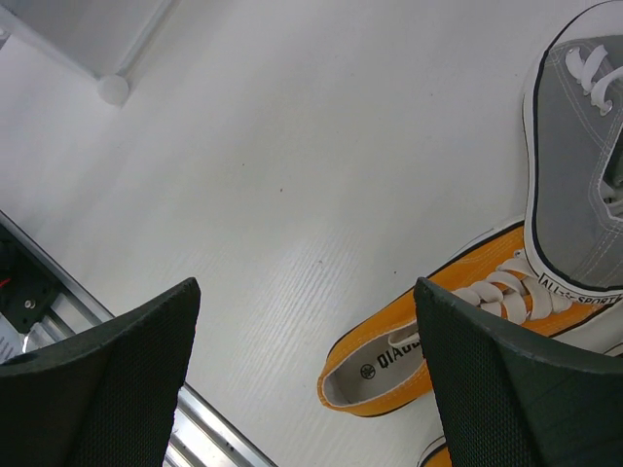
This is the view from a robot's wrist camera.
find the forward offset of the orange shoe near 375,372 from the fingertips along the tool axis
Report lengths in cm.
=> 2.9 cm
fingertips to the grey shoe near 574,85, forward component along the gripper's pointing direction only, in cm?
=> 16.9 cm
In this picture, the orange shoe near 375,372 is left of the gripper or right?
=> Right
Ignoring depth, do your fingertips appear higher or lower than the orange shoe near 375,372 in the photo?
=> Higher
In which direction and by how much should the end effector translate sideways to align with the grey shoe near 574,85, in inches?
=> Right: 7.4 in
